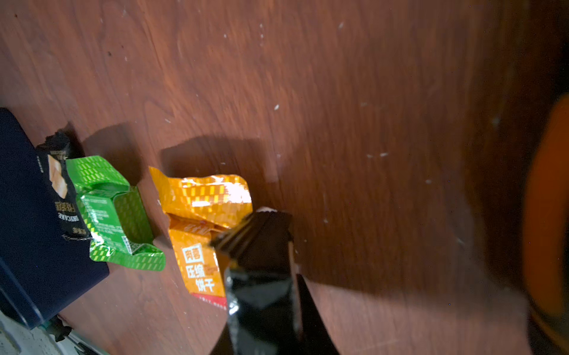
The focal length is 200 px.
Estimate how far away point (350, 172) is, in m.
0.07
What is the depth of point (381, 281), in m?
0.08
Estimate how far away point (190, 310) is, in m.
0.16
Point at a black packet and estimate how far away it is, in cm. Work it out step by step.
Pixel: (56, 151)
Opposite edges: (55, 132), (73, 240)
Apparent size = sqrt((73 - 55)**2 + (240 - 132)**2) = 109 px
Actual size ~ 8.4 cm
Depth = focal length * actual size / apparent size = 200 * 8.4 / 109 = 15.4 cm
